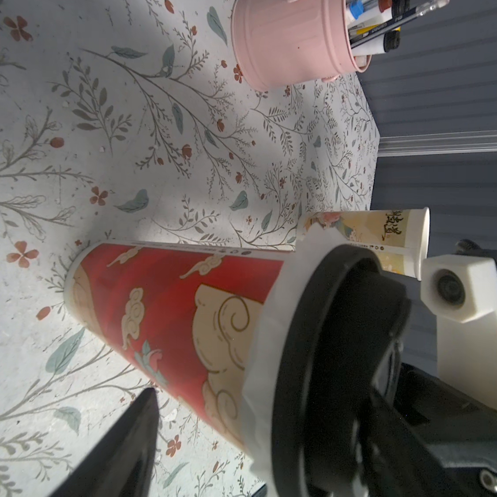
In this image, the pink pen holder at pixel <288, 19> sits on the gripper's right.
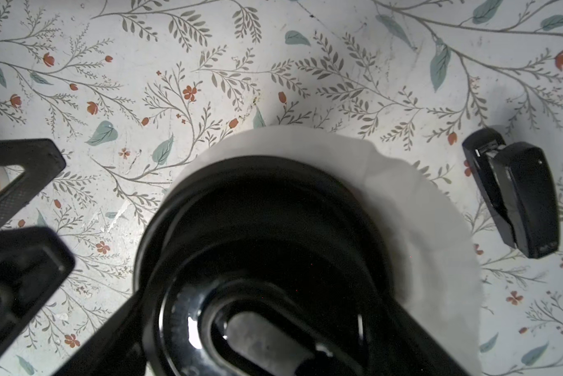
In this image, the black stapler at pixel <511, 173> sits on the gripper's right.
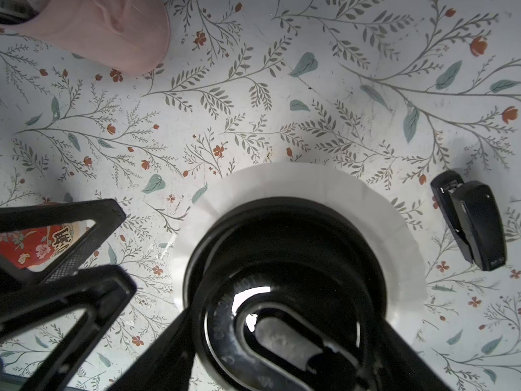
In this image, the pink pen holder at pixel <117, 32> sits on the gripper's left.
